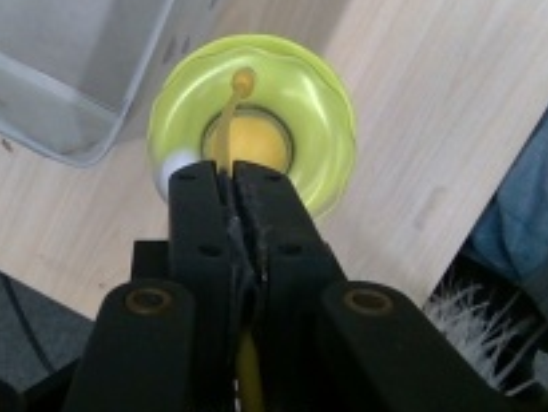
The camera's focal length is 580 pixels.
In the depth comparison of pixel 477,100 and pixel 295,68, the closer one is pixel 295,68.
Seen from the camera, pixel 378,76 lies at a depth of 47.4 centimeters.
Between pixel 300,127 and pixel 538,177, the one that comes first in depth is pixel 300,127.
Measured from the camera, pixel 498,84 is 47.6 centimeters away.
